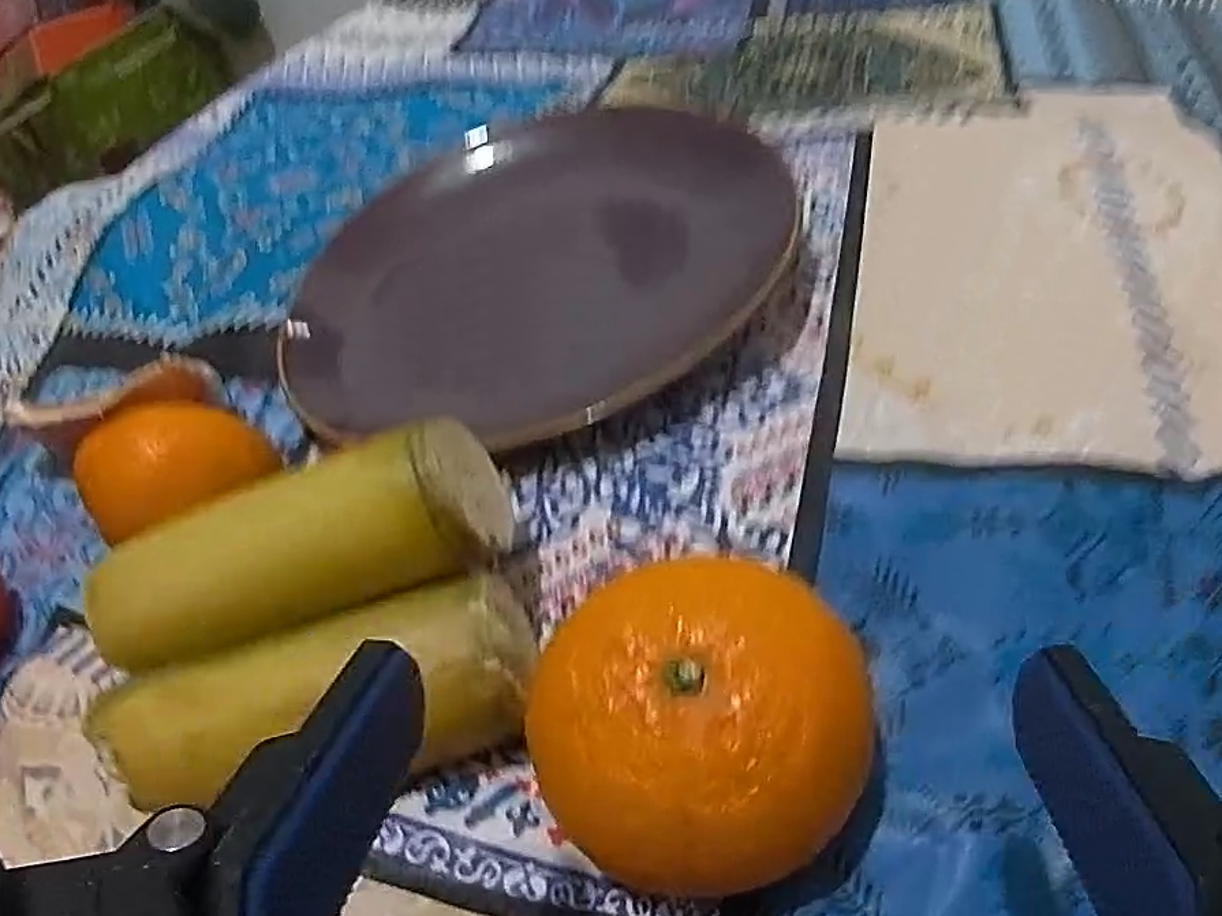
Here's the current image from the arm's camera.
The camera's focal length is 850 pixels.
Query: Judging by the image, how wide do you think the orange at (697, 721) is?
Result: roughly 6.4 cm
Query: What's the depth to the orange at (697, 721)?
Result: roughly 13.6 cm
